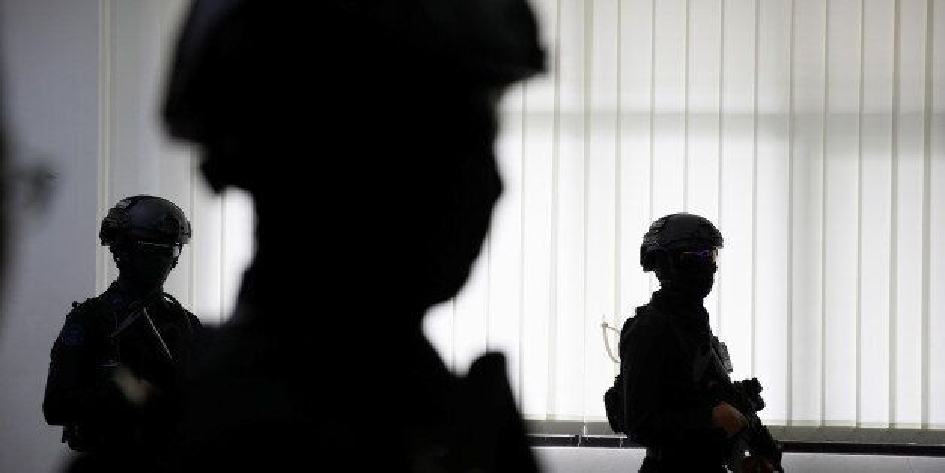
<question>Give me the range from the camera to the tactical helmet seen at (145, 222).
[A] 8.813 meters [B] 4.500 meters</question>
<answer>[B] 4.500 meters</answer>
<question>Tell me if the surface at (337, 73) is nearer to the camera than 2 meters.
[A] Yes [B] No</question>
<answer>[B] No</answer>
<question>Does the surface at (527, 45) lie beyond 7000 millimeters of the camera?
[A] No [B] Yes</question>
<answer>[A] No</answer>
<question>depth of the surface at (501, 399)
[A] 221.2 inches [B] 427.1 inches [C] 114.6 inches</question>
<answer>[C] 114.6 inches</answer>
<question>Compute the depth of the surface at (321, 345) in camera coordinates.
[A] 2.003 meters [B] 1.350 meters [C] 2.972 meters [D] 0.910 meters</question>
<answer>[C] 2.972 meters</answer>
